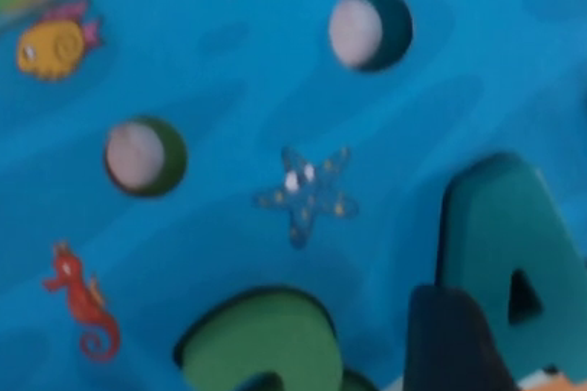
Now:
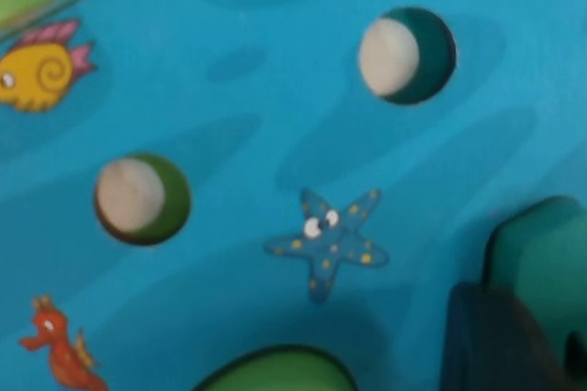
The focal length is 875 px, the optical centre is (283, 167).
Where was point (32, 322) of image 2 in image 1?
[52, 266]
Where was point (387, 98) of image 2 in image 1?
[354, 67]
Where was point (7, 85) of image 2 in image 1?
[29, 57]
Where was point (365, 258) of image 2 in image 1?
[338, 209]
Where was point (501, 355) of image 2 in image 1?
on the gripper
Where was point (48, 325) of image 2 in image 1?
[66, 269]
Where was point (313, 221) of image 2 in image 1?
[293, 176]
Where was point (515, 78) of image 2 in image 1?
[465, 46]
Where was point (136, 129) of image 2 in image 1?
[139, 94]
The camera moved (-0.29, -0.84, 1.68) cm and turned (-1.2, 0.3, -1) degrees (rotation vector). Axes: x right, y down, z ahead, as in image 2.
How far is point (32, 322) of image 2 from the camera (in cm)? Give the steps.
Match in image 1: (52, 266)
Lens distortion: small
With the camera's turn undone = (52, 266) rotated by (1.2, -0.3, 1) degrees = (46, 244)
Disparity in y = 244 - 322 = -78 px
Pixels from centre = 244 - 167 = 77 px
Depth = (focal length * move down - pixels from centre * move ahead) / disparity = (875 * (-0.84) - 77 * 1.68) / (-78) = (-735 - 129.36) / (-78) = -864.36 / (-78) = 11.1 cm
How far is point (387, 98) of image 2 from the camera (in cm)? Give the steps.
Match in image 1: (354, 67)
Lens distortion: small
With the camera's turn undone = (354, 67) rotated by (1.2, -0.3, 1) degrees = (351, 50)
Disparity in y = 50 - 98 = -48 px
Pixels from centre = 50 - 167 = -117 px
Depth = (focal length * move down - pixels from centre * move ahead) / disparity = (875 * (-0.84) - (-117) * 1.68) / (-48) = (-735 - (-196.56)) / (-48) = -538.44 / (-48) = 11.2 cm
